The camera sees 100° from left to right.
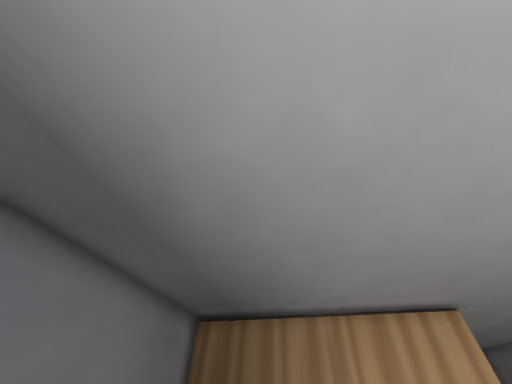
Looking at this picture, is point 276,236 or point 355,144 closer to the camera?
point 355,144

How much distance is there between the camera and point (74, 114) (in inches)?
5.64

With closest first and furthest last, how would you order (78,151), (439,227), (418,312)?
(78,151) < (439,227) < (418,312)

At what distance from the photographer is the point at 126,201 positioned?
21.0 cm

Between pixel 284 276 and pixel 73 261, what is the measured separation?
0.964 ft

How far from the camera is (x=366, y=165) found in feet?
0.577

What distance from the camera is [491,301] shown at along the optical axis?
45.2 centimetres

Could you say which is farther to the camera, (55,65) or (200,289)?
(200,289)

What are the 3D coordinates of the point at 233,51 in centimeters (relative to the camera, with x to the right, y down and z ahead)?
(-1.2, -7.6, 11.6)

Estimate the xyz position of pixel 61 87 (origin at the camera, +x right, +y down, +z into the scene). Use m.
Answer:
(-0.119, -0.064, 0.130)

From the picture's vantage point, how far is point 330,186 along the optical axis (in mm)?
194

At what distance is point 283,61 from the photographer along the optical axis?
0.120 m

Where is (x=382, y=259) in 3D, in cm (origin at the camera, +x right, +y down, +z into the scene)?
(18.0, 9.6, 30.5)

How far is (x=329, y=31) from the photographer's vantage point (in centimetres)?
11.0

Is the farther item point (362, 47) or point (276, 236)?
point (276, 236)

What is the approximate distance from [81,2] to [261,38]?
0.087m

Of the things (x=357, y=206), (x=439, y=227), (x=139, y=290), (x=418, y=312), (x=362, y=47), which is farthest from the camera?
(x=418, y=312)

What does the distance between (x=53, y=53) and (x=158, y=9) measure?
0.066 metres

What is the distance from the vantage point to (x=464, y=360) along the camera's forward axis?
1.352 feet

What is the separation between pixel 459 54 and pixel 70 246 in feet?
1.324

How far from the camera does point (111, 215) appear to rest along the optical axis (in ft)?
0.747

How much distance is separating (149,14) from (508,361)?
1.539 metres

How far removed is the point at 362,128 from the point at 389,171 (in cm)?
5.5
